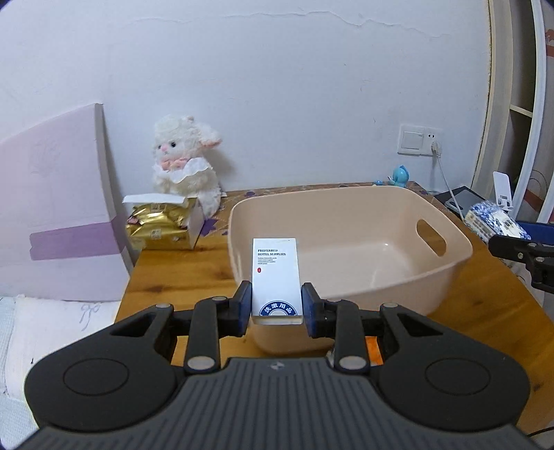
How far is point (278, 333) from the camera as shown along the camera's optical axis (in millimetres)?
252

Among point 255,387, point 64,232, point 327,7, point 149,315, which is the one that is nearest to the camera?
point 255,387

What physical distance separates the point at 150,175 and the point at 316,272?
1.605ft

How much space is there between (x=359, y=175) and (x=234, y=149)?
352 millimetres

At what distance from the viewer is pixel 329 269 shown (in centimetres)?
41.5

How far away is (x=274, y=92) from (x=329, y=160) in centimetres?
23.3

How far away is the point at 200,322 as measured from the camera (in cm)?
8.2

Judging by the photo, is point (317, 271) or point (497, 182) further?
point (497, 182)

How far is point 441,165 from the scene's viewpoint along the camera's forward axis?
0.727 m

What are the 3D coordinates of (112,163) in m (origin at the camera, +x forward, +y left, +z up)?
(0.572, 0.440, 0.166)

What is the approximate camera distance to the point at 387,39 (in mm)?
498

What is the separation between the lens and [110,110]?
0.498 m

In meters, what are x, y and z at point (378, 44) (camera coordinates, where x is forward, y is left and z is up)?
(0.505, -0.257, 0.465)

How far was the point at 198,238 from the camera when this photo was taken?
19.69 inches

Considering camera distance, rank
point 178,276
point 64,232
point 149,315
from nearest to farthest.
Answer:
1. point 149,315
2. point 178,276
3. point 64,232

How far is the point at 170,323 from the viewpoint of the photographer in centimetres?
8.6

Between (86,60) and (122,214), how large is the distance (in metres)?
0.438

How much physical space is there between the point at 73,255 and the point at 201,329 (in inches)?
29.12

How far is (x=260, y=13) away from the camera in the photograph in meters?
0.440

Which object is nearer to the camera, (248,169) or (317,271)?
(317,271)

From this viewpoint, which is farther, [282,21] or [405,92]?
[405,92]

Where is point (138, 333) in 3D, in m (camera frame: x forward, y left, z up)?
(0.079, 0.051, -0.039)

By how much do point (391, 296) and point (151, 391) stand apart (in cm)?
24.2
